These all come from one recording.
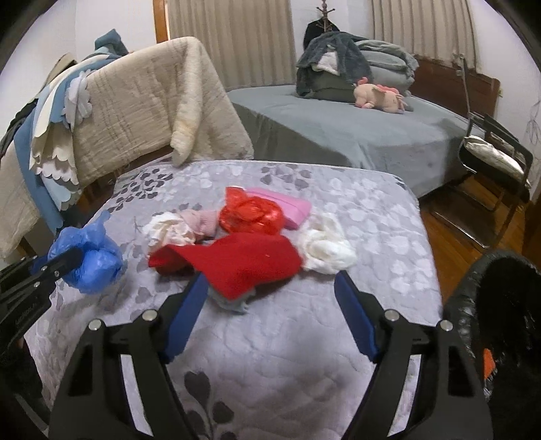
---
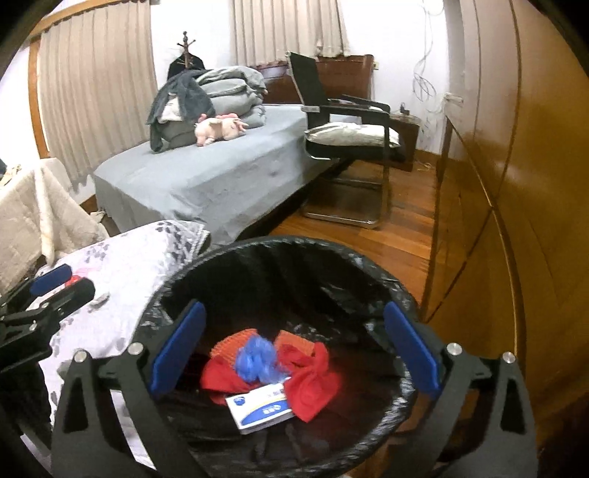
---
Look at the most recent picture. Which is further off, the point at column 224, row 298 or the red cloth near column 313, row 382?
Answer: the point at column 224, row 298
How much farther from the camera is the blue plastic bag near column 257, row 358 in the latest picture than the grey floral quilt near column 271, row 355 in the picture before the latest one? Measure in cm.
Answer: 14.8 centimeters
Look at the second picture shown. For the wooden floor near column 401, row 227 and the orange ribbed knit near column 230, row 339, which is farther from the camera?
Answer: the wooden floor
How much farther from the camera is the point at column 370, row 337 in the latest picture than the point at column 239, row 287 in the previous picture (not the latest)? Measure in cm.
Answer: 8.8 centimeters
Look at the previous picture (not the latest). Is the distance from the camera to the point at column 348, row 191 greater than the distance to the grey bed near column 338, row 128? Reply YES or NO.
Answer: NO
